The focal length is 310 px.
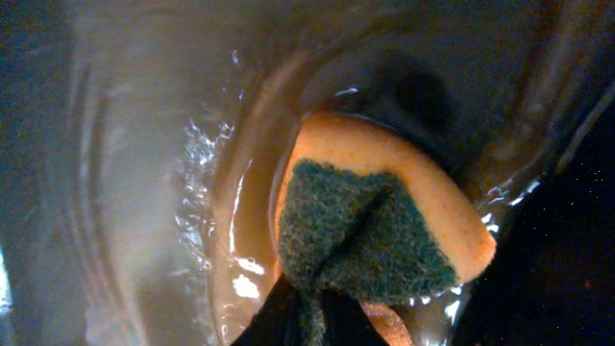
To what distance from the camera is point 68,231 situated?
0.109 m

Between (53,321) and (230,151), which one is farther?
(53,321)

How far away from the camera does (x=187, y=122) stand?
0.300ft

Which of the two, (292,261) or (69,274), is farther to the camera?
(69,274)

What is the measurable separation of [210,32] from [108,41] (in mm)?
30

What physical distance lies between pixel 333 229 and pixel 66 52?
0.091 meters

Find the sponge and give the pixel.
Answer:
(374, 226)

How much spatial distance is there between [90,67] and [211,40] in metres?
0.037

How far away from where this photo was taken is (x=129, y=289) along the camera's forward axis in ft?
0.379

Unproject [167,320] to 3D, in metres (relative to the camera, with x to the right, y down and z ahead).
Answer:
(-0.055, 0.056, 0.119)

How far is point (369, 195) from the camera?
0.093 meters

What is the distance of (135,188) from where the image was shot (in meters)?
0.100

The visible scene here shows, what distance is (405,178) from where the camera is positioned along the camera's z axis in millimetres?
93

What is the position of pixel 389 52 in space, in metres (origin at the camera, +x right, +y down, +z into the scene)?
(0.021, -0.032, 0.082)

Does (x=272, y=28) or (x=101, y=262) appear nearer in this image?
(x=272, y=28)

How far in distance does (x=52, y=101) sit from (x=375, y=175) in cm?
10.0

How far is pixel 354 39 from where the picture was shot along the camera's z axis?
8.2 centimetres

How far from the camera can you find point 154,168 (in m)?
0.096
